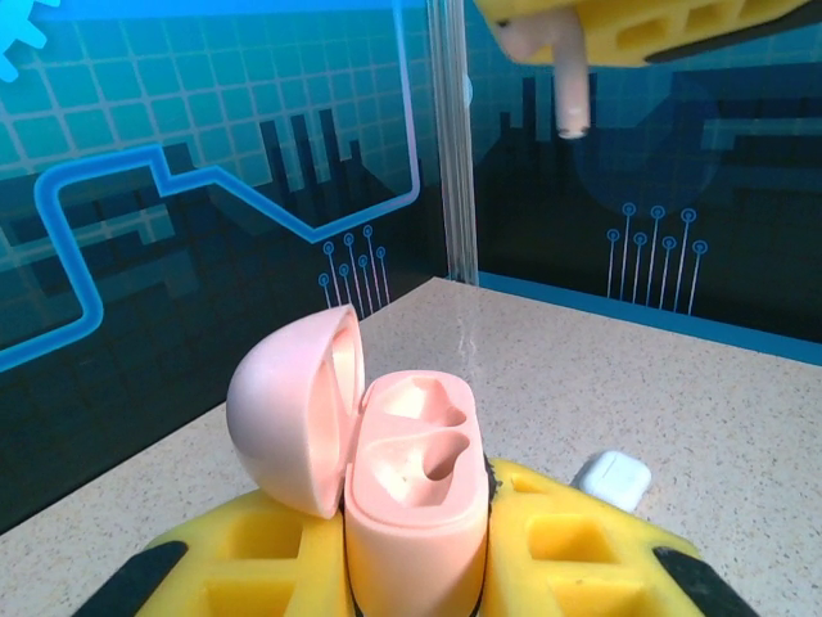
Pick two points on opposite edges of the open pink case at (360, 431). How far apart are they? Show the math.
True span ≈ 4.5 cm
Endpoints: (278, 332), (482, 578)
Span in pixels = sqrt((482 - 278)^2 + (578 - 332)^2) = 320 px
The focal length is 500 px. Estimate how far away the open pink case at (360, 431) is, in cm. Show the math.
Depth = focal length * true span / span in pixels = 500 * 4.5 / 320 = 7.0 cm
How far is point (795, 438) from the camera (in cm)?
44.1
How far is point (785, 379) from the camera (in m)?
0.51
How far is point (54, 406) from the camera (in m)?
0.46
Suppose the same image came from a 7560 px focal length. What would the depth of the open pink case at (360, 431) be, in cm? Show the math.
Depth = focal length * true span / span in pixels = 7560 * 4.5 / 320 = 106.3 cm
